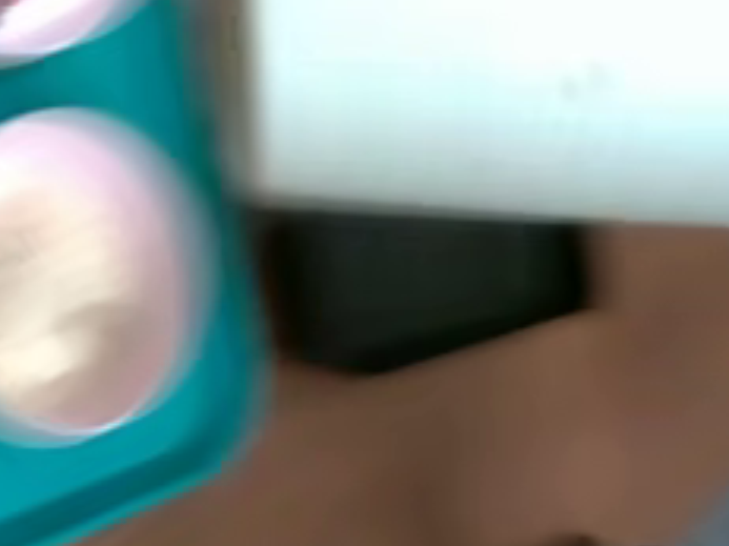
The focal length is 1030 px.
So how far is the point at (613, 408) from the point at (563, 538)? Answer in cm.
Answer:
Around 10.8 centimetres.
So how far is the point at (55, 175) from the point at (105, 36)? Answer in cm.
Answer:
Around 7.9 centimetres.
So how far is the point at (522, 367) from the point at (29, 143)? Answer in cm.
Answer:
Around 38.0 centimetres.
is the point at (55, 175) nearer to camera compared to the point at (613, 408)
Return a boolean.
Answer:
true
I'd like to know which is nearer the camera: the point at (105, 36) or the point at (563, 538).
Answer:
Going with the point at (105, 36).
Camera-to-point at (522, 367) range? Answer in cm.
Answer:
I'd say 66.6 centimetres.
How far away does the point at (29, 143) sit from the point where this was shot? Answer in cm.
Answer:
It's 37.9 centimetres away.
